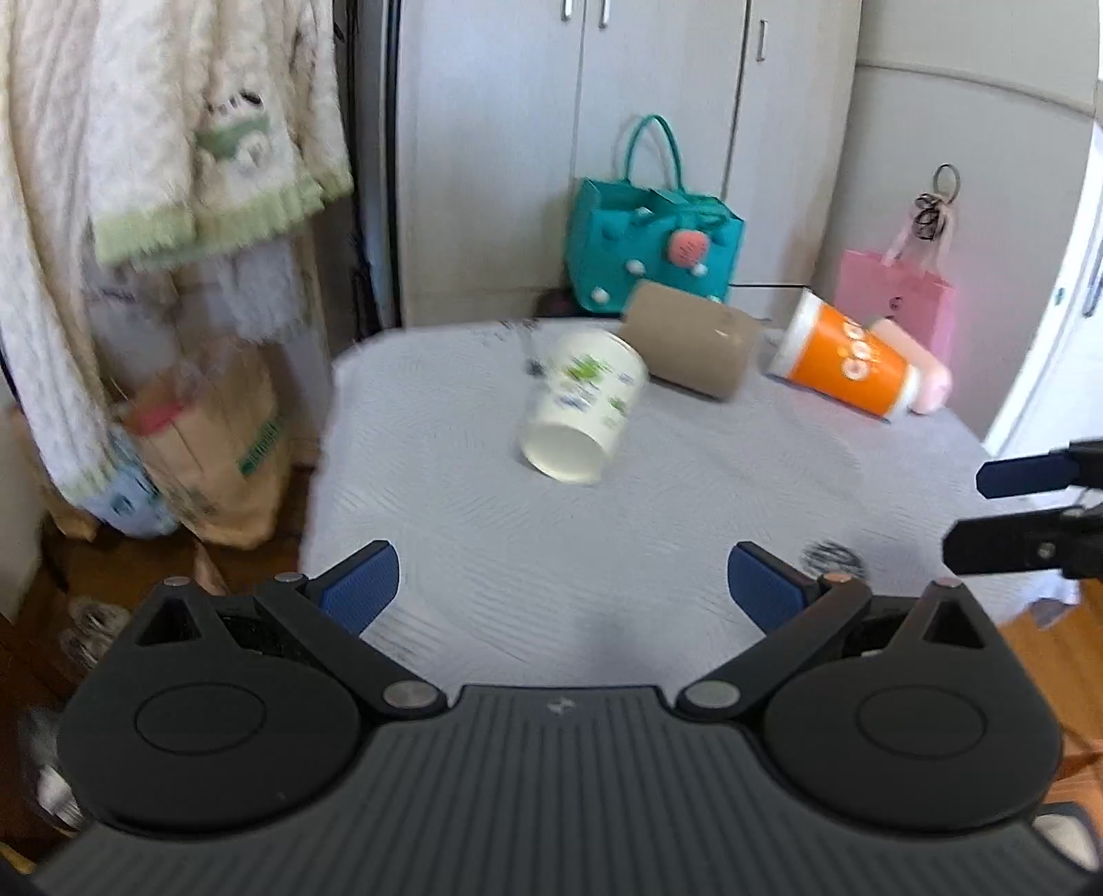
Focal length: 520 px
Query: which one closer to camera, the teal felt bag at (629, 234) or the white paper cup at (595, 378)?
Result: The white paper cup.
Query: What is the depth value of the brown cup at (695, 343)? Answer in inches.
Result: 15.1 inches.
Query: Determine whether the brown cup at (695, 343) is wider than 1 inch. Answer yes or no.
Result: Yes.
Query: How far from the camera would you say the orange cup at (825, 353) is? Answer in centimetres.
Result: 40.6 centimetres.
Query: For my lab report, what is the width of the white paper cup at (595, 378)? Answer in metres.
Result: 0.054 metres.
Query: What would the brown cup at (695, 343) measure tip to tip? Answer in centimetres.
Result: 10.4 centimetres.
